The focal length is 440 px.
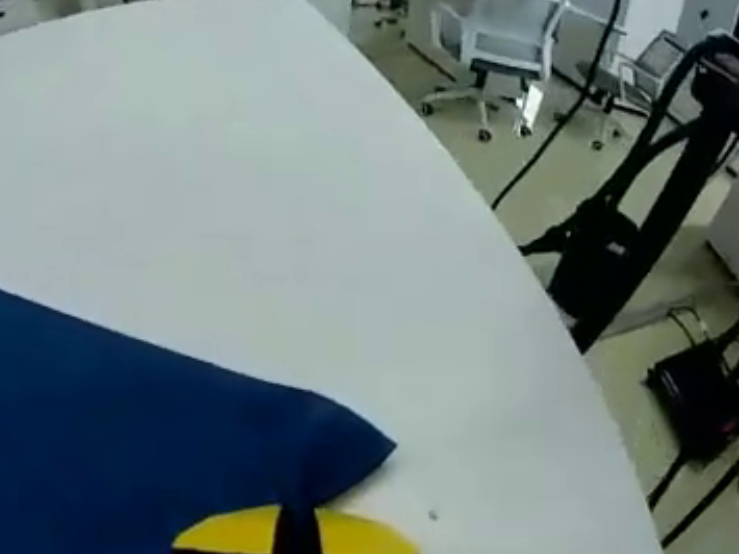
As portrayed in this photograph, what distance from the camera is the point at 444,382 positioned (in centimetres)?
15.4

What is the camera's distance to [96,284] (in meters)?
0.16

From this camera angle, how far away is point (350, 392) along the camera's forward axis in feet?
0.48

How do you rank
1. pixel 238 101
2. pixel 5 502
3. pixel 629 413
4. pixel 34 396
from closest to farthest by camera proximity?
pixel 5 502, pixel 34 396, pixel 238 101, pixel 629 413

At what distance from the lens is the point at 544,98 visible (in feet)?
8.85

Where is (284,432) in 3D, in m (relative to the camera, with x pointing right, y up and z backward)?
(-0.024, -0.046, -0.122)

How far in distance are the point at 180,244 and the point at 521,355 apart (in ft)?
0.50

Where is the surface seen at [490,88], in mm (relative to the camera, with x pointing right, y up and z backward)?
(760, 1119, -2398)

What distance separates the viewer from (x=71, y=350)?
129 mm

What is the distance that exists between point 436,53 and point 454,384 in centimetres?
292.6

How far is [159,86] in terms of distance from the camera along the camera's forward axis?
31.5cm

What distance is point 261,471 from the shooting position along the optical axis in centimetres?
11.3

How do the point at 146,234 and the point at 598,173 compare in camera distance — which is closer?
the point at 146,234

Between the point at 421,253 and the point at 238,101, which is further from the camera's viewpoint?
the point at 238,101

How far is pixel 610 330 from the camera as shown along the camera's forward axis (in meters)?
1.25

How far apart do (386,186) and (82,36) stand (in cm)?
55.2

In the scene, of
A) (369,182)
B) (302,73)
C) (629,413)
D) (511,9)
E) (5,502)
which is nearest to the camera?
(5,502)

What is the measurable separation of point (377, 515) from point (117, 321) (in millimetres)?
119

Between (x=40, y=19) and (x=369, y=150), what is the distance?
7.437ft

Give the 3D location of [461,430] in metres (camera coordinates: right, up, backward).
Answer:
(0.033, -0.051, -0.141)

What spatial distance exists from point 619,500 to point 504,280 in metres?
0.11

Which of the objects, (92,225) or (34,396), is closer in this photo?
(34,396)

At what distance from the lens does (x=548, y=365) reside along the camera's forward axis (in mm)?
166
